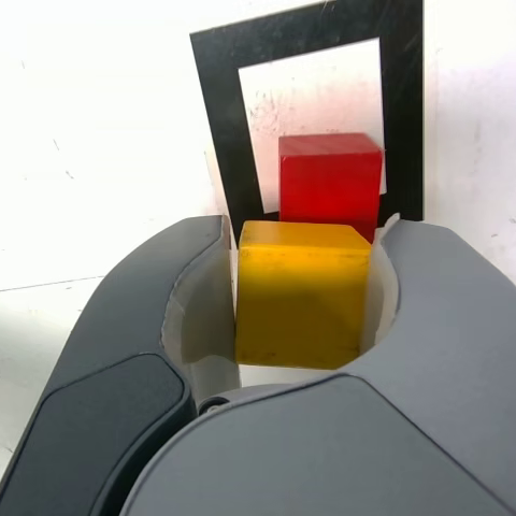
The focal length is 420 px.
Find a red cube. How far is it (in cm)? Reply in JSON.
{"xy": [330, 172], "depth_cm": 16.5}
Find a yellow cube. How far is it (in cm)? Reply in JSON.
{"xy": [303, 333], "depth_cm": 11.9}
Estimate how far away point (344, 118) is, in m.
0.193
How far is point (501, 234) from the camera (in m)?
0.214
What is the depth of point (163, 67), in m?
0.188
